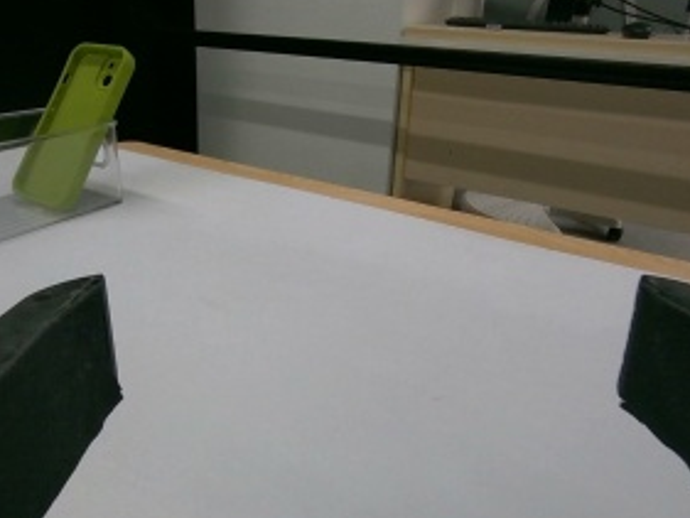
> distance the point at [624, 239] and the point at [644, 60]
Options: 1.0 m | 0.5 m
1.0 m
